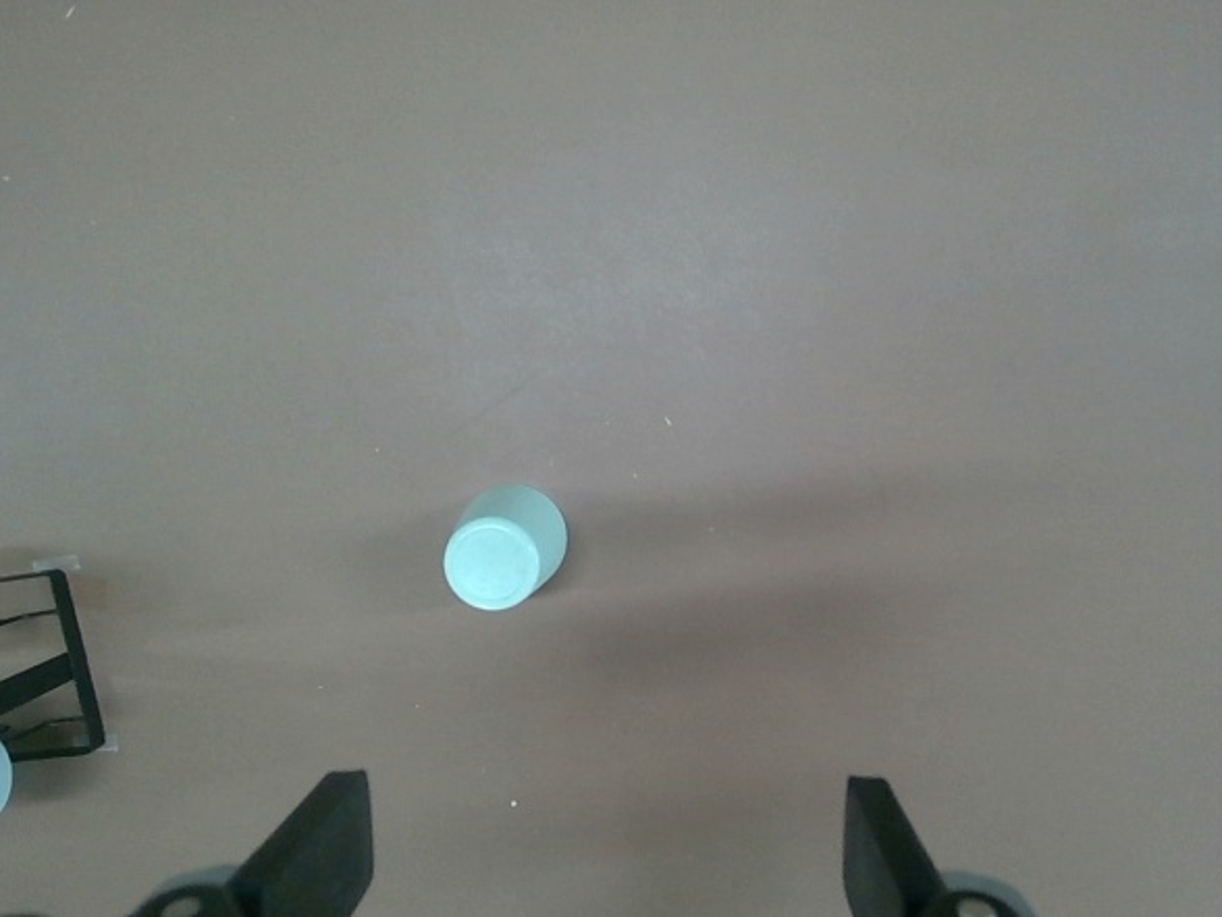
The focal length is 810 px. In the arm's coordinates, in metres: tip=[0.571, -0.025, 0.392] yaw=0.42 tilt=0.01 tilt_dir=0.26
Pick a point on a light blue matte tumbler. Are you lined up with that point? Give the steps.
Light blue matte tumbler: pixel (506, 549)
Going straight down, the gripper lands at: (642, 521)
Error right in the picture ≈ -0.078 m
Error up in the picture ≈ -0.003 m
Picture right, in the arm's axes = (cos(yaw), sin(yaw)) = (cos(0.42), sin(0.42)) = (0.913, 0.408)
Picture up, in the arm's axes = (-sin(yaw), cos(yaw)) = (-0.408, 0.913)
Move = error right × picture right + error up × picture up = -0.078 × (0.913, 0.408) + (-0.003) × (-0.408, 0.913) = (-0.070, -0.035) m
Goal = tip + move = (0.571, -0.025) + (-0.070, -0.035) = (0.501, -0.060) m
Distance to move = √((-0.070)² + (-0.035)²) = 0.078 m
Lined up (within 0.02 m)? 0.078 ≥ 0.02, so no
